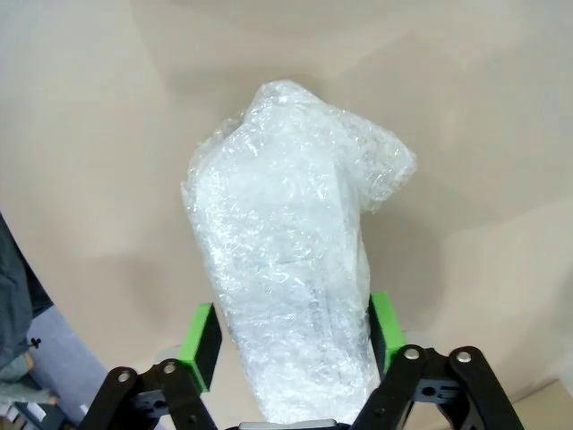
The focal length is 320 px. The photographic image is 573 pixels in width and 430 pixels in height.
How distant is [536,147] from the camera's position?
0.528 feet

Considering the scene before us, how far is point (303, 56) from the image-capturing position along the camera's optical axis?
0.495 ft

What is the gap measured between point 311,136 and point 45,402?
2.56m

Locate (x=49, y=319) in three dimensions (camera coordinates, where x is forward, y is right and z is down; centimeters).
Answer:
(142.5, -134.9, 55.9)

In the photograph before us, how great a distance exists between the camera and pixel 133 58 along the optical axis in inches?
5.91

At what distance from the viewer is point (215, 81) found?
0.16m

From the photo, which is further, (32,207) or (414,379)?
(32,207)

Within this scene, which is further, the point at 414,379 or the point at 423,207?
the point at 423,207

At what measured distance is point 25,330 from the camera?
1.092 feet

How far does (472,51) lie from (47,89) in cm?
25.6

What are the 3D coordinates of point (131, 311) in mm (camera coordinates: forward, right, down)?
(207, -112, 65)

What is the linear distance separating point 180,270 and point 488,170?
0.651ft

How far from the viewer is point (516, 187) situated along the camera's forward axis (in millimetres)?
171

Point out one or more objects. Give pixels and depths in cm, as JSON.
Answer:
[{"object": "bubble-wrapped clock", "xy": [286, 243], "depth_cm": 10.1}]

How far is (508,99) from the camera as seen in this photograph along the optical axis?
0.15 meters

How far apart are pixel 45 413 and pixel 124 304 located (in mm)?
2466

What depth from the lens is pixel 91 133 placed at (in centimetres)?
16.5

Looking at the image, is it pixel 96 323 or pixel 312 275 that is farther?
pixel 96 323
